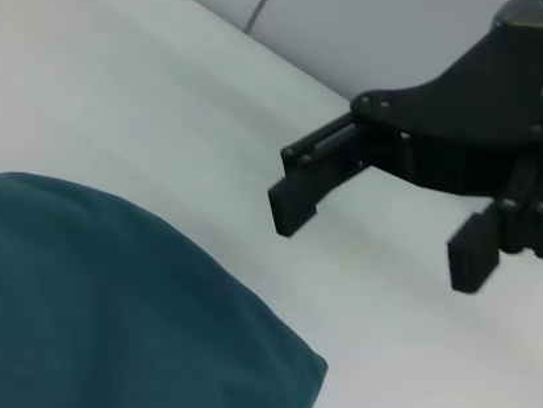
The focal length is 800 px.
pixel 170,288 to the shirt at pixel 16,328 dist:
86 millimetres
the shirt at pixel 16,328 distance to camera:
349 millimetres
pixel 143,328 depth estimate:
385 millimetres
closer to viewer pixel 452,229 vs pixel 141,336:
Pixel 141,336
